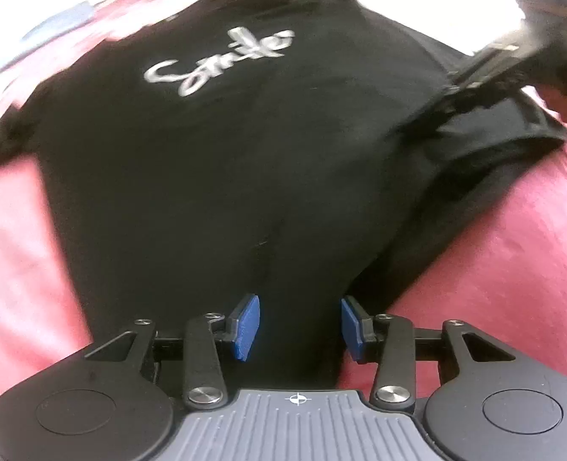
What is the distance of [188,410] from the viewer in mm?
55

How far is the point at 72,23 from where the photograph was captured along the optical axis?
1.766 feet

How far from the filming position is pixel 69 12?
1.921 feet

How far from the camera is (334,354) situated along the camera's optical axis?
0.173 metres

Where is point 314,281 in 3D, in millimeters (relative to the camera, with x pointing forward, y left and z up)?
(194, -19, -31)

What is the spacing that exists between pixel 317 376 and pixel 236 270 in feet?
0.268

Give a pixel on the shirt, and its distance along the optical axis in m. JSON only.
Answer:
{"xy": [230, 169], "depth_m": 0.243}

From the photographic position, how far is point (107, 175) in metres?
0.246

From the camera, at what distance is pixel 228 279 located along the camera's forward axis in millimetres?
197

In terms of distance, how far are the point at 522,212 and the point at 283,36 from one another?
0.334 m

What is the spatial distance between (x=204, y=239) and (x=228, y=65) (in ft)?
0.727

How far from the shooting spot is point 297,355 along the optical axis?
173 mm

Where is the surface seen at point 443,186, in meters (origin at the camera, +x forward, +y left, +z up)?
(0.224, -0.123, 0.034)

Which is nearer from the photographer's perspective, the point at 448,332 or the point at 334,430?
the point at 334,430

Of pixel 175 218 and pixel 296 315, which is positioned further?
pixel 175 218

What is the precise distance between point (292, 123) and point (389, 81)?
0.120 metres

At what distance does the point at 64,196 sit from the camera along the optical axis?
0.236 metres

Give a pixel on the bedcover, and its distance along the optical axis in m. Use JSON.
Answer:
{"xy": [511, 254], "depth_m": 0.198}

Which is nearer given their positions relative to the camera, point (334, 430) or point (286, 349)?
point (334, 430)
